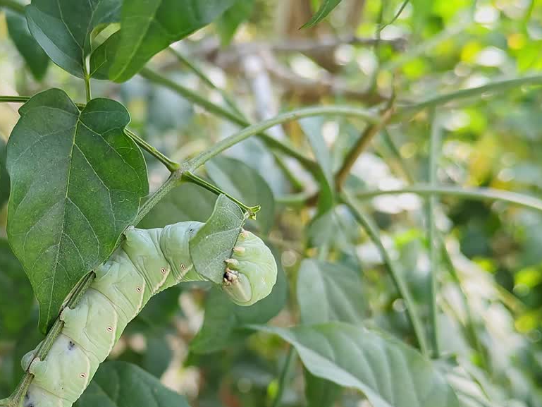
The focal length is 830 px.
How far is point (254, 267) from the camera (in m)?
0.215
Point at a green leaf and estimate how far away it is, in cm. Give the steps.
Location: (69, 192)
Endpoints: (45, 329), (92, 99)
Size in pixels = √((92 - 45)² + (329 - 99)²) = 235 px
True size ≈ 5.4 cm
Distance from the camera = focal length × true size / size in pixels = 830 × 5.4 / 235 = 19.1 cm
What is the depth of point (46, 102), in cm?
19.6
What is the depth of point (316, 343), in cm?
25.6
